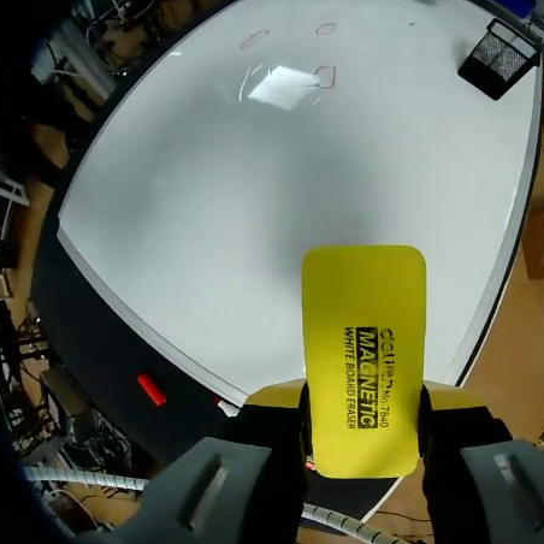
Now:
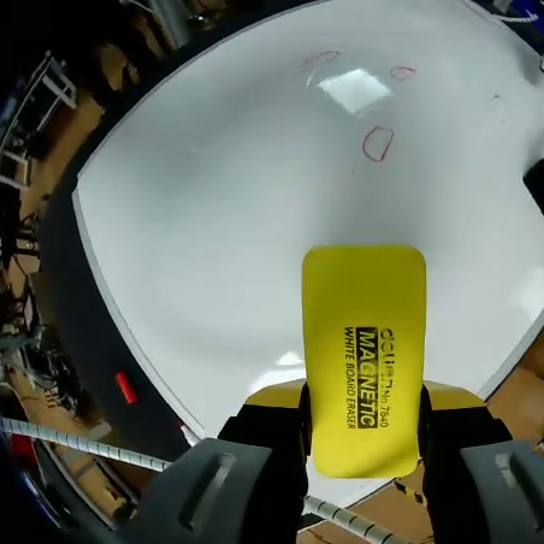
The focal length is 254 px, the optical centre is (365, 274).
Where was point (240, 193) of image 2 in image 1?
[221, 148]
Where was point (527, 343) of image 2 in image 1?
[524, 200]
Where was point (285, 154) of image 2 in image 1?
[251, 108]
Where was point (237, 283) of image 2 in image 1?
[240, 218]
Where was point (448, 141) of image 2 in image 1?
[382, 62]
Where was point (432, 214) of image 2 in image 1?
[391, 113]
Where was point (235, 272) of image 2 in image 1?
[235, 210]
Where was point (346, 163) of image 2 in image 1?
[304, 98]
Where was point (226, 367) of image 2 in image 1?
[250, 306]
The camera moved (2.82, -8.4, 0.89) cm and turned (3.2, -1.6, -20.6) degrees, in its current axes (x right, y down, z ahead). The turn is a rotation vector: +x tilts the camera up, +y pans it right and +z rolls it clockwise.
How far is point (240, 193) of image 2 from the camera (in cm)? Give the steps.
Same point in image 1: (221, 148)
Lens distortion: too large to triangulate
Depth by eye ≈ 21.1 cm
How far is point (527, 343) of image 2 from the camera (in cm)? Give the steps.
Same point in image 1: (524, 200)
Lens distortion: too large to triangulate
Depth by eye ≈ 25.3 cm
